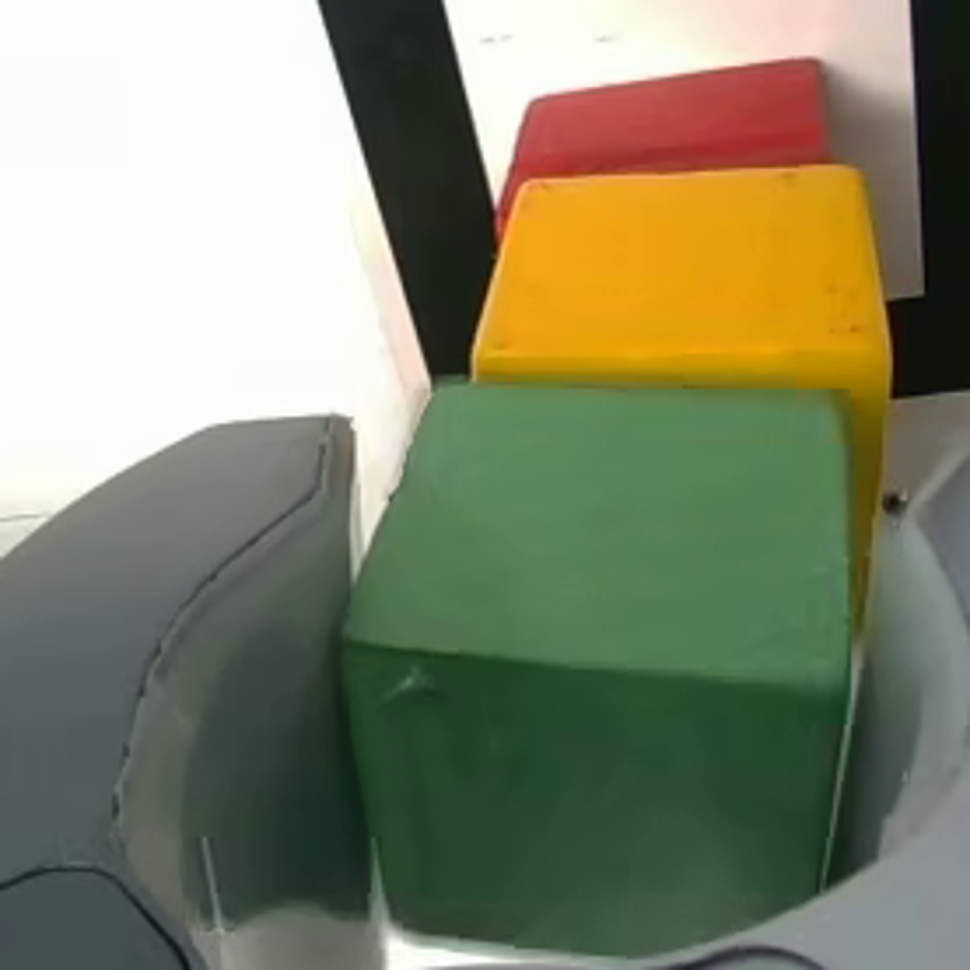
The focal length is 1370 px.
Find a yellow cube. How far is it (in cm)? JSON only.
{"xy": [684, 278], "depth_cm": 13.8}
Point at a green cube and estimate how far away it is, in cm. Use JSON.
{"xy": [600, 618], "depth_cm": 10.4}
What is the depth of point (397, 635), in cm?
10.6
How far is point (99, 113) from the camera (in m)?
0.22
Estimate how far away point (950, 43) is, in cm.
18.3
